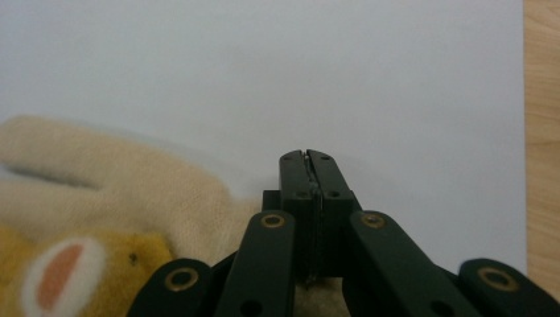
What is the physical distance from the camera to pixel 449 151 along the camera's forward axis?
0.158 metres

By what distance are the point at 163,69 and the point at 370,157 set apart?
13.1 centimetres

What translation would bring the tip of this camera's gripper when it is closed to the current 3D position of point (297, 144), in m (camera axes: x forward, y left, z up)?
(0.043, -0.001, 0.014)

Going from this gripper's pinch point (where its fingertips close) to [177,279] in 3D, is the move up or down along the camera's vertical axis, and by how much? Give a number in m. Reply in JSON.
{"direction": "down", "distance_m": 0.018}

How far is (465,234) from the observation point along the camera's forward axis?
138 millimetres

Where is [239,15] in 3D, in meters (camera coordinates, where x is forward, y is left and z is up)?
(0.194, 0.027, 0.097)

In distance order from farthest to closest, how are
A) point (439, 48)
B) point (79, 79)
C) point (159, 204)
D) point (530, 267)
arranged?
point (439, 48) → point (79, 79) → point (530, 267) → point (159, 204)

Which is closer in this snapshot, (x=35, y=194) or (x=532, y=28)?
(x=35, y=194)

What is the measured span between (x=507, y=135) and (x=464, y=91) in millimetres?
35

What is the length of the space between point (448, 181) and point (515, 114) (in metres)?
0.070

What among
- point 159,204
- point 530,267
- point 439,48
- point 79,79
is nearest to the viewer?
point 159,204

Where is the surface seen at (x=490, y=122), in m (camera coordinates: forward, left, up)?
(0.168, -0.125, 0.021)

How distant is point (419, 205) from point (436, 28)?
0.442 ft

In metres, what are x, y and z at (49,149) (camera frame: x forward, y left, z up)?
(0.127, 0.103, 0.004)

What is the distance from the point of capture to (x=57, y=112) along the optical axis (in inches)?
6.13

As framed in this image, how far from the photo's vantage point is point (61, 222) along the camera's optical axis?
105 millimetres

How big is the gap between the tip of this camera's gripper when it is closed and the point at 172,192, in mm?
50

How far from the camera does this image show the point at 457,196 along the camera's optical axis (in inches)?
5.77

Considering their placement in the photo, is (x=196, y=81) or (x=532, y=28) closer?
(x=196, y=81)

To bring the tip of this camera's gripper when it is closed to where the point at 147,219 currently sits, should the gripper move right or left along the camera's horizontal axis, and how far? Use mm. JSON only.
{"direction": "left", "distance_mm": 58}

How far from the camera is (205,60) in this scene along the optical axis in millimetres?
176

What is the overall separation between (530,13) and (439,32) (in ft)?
0.261

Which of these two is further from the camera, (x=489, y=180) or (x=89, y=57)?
(x=89, y=57)

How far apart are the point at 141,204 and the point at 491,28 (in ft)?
0.827

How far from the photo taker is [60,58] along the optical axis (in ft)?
0.562

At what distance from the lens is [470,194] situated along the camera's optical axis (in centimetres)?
14.7

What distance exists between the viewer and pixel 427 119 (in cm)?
16.6
